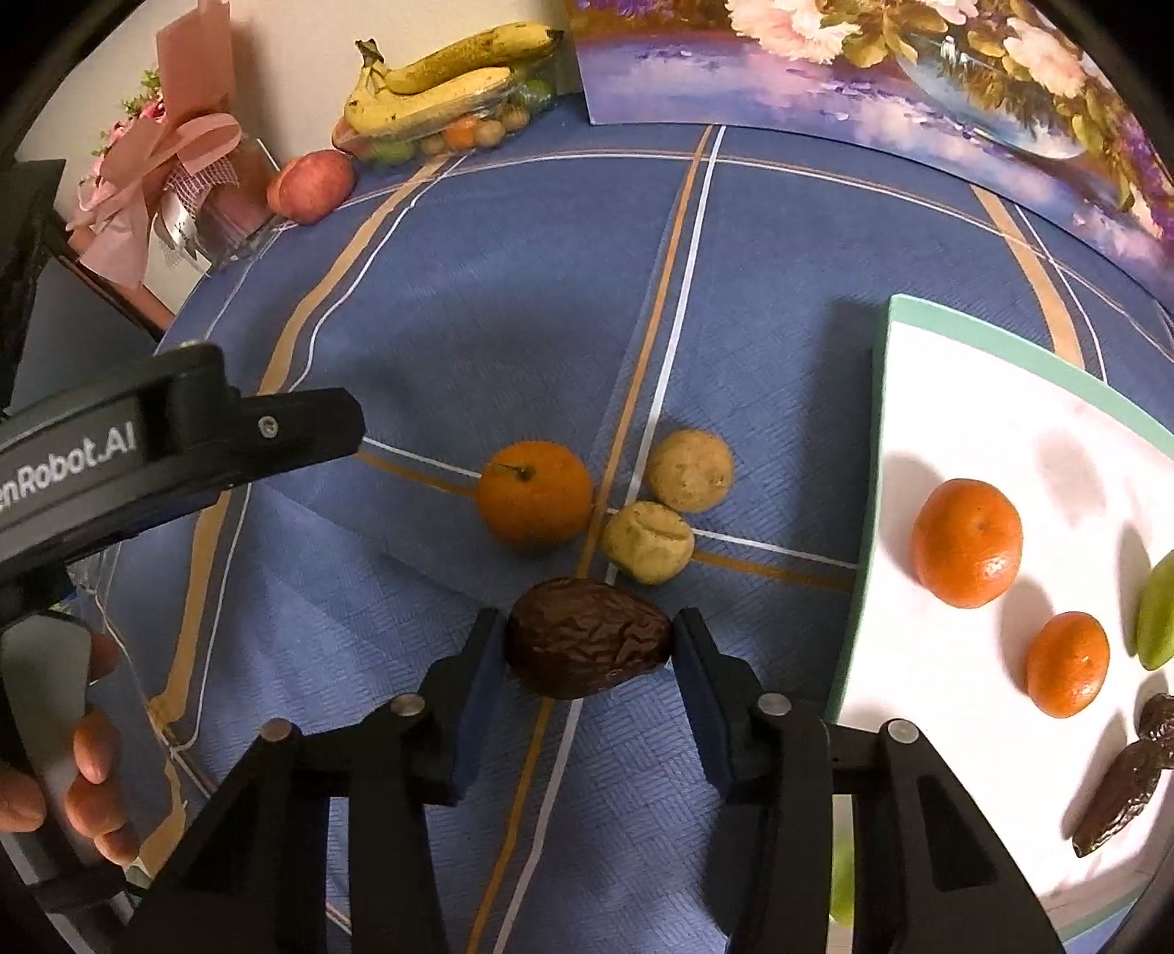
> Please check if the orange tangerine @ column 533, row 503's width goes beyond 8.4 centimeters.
No.
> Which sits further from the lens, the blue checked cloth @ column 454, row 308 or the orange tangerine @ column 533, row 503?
The blue checked cloth is the more distant one.
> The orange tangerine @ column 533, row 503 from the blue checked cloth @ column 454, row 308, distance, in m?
Looks like 0.127 meters.
